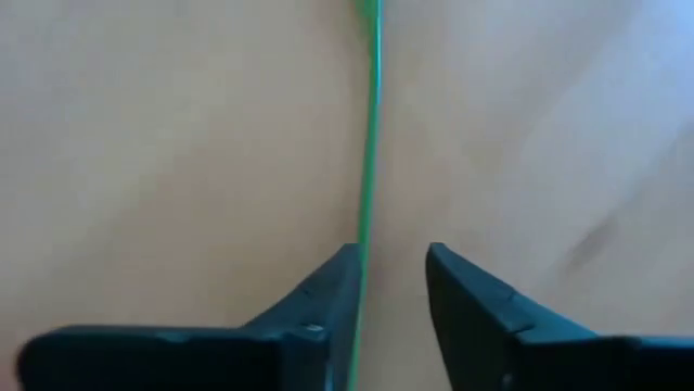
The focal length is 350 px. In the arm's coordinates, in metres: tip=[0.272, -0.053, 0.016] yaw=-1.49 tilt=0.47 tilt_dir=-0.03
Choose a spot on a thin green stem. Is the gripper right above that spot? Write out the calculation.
Thin green stem: at (370, 163)
Going straight down, the gripper lands at: (373, 257)
Error right in the picture ≈ -0.001 m
Error up in the picture ≈ 0.036 m
Picture right, in the arm's axes = (cos(yaw), sin(yaw)) = (cos(-1.49), sin(-1.49)) = (0.081, -0.997)
Picture up, in the arm's axes = (-sin(yaw), cos(yaw)) = (0.997, 0.081)
Move = error right · picture right + error up · picture up = -0.001 · (0.081, -0.997) + 0.036 · (0.997, 0.081) = (0.036, 0.004) m
Goal = tip + move = (0.272, -0.053) + (0.036, 0.004) = (0.308, -0.049) m
Distance to move = √(0.036² + 0.004²) = 0.036 m
Lined up (within 0.02 m)? 0.036 ≥ 0.02, so no
